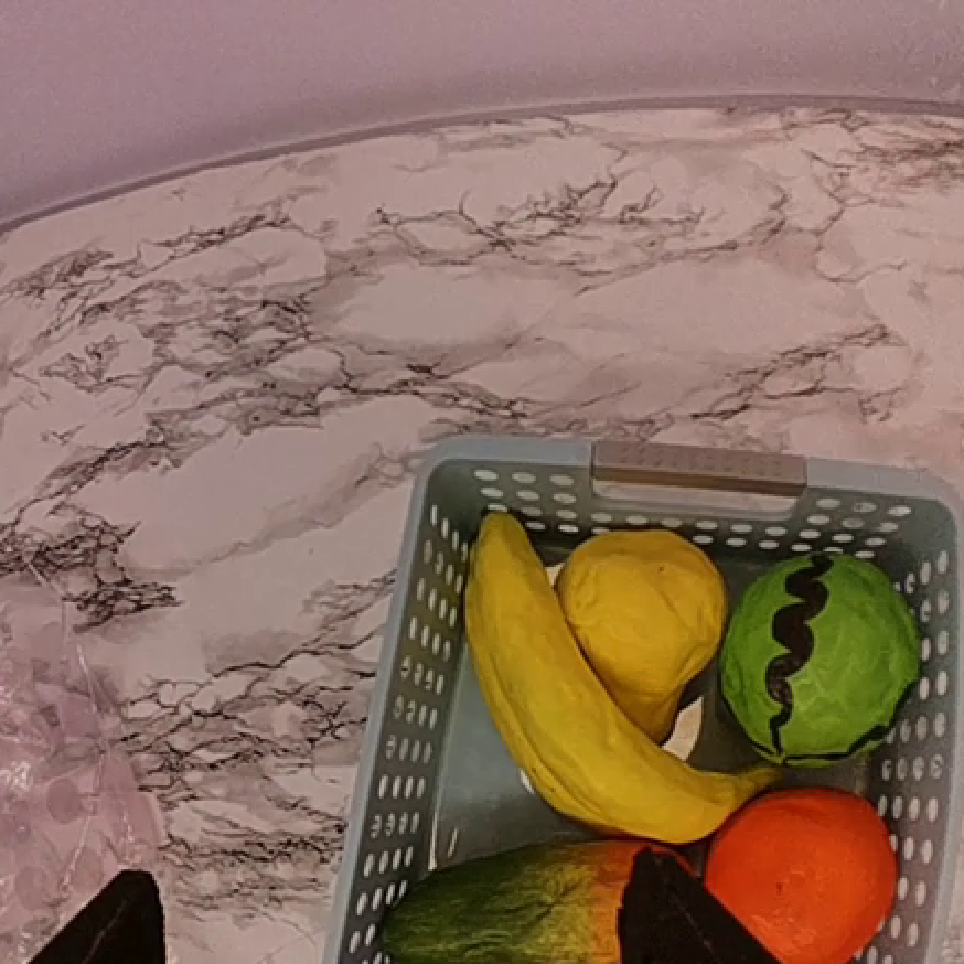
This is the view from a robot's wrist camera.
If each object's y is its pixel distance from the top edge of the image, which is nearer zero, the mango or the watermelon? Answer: the watermelon
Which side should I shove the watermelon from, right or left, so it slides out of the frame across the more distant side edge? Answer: right
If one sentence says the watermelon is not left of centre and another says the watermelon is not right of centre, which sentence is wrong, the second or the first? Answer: the second
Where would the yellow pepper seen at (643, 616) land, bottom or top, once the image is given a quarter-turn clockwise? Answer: bottom
